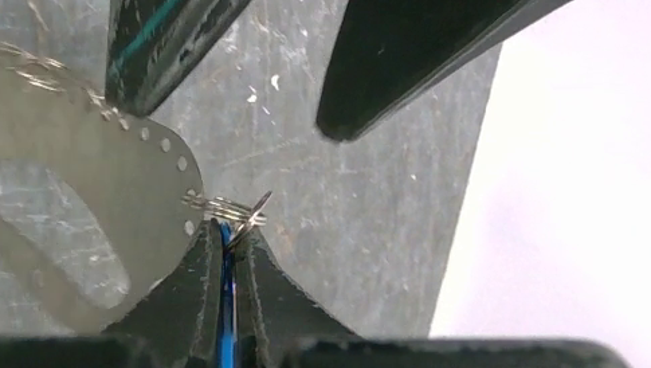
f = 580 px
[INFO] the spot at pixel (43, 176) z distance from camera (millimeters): 308
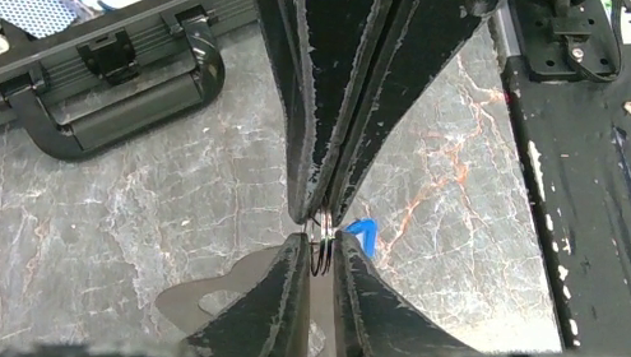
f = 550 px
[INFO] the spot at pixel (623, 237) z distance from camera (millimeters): 339
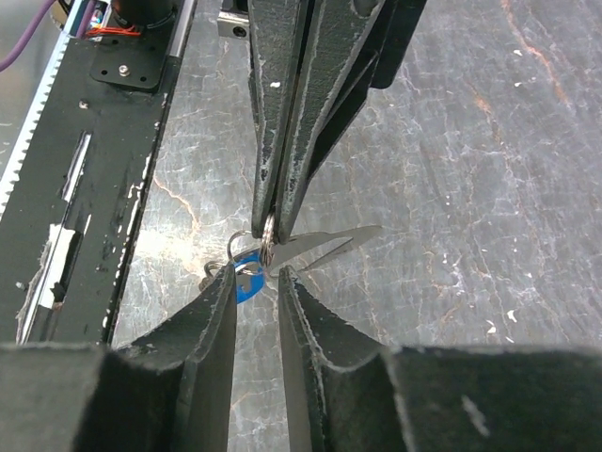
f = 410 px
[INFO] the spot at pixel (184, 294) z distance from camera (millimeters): 345
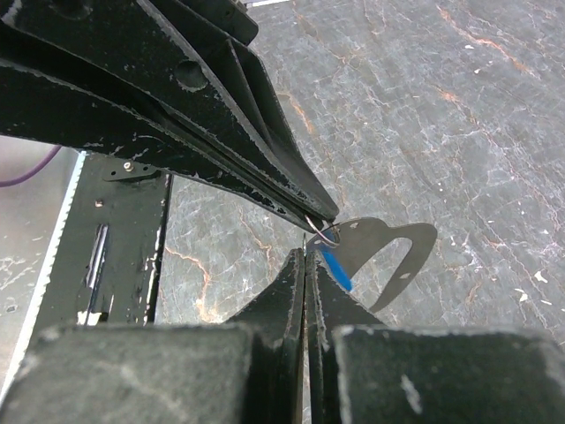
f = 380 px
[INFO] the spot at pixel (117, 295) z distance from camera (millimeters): 384
